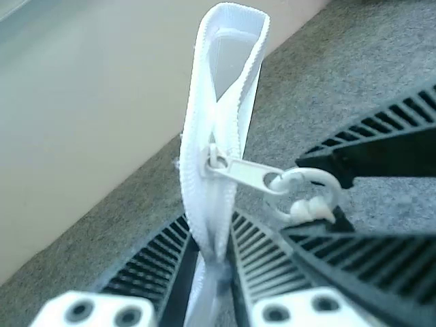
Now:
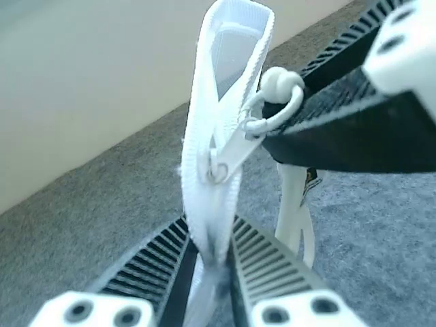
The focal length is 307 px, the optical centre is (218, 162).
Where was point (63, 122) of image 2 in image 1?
[19, 202]
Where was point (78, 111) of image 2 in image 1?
[35, 187]
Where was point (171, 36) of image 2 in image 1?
[125, 91]
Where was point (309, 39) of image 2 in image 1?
[272, 68]
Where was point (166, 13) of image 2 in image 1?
[116, 68]
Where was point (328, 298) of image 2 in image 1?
on the gripper
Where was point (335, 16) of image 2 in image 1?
[293, 40]
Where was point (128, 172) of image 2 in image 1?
[99, 248]
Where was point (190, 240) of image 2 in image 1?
moved
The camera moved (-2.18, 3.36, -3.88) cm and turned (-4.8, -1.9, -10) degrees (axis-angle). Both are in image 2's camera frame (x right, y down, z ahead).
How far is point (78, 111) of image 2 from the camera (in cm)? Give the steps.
Match in image 1: (35, 187)
Lens distortion: small
With the camera's turn undone = (35, 187) rotated by (4.8, 1.9, 10) degrees = (49, 130)
Shift in x = 49 - 78 = -29 px
Pixels from centre = 49 - 218 = -169 px
Depth = (focal length · move right - pixels from centre · move ahead) / shift = (307 · (-2.18) - (-169) · (-3.88)) / (-29) = (-669.26 - 655.72) / (-29) = -1324.98 / (-29) = 45.7 cm
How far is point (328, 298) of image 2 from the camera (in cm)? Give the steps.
Match in image 1: it moves with the camera, so can't triangulate
Estimated depth ≈ 8.0 cm
